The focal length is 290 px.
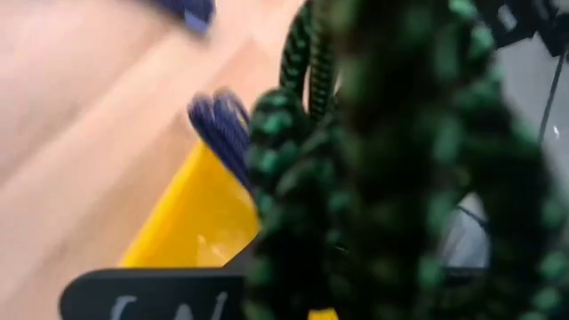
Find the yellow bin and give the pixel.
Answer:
[191,223]

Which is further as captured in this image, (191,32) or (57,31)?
(191,32)

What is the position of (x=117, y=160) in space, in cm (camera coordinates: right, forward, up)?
(-12.2, 20.5, 0.2)

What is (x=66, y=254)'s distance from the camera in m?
0.186

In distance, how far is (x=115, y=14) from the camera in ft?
0.703

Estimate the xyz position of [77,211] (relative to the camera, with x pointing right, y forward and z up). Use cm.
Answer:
(-14.0, 19.1, -3.3)

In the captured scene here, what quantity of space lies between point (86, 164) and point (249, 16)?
0.610 ft

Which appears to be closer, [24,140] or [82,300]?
[82,300]

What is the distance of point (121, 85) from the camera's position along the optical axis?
211 millimetres

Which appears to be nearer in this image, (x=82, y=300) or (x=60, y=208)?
(x=82, y=300)

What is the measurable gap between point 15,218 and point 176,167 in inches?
3.91

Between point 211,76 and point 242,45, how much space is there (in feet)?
0.142

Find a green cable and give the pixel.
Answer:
(391, 151)

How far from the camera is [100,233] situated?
0.196 metres

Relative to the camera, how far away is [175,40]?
0.765 ft

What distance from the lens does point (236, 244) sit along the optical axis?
9.11 inches

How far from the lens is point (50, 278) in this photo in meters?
0.181

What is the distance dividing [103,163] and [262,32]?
178mm

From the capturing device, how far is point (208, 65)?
24.4 centimetres
